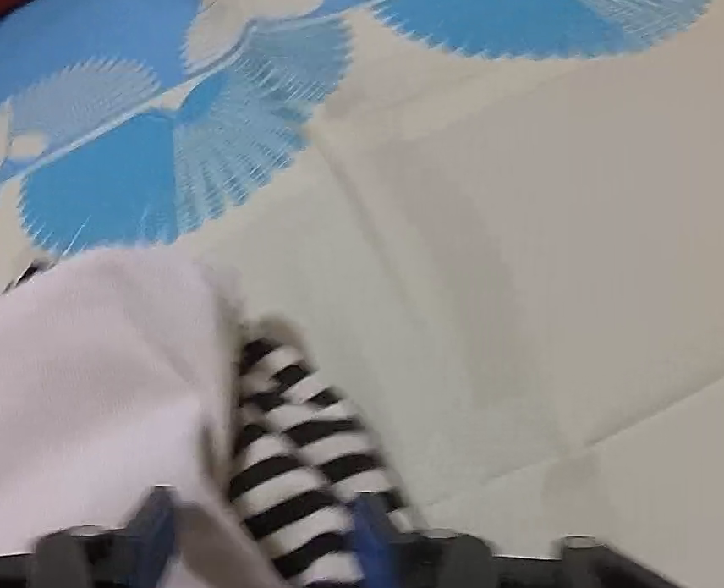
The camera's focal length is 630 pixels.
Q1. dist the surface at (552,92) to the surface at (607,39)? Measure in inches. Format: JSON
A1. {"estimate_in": 2.7}

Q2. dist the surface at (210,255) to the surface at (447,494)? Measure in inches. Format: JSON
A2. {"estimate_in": 6.9}

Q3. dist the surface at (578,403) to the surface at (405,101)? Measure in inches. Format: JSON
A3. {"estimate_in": 8.0}

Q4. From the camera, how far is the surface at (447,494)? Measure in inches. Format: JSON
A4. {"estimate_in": 8.6}

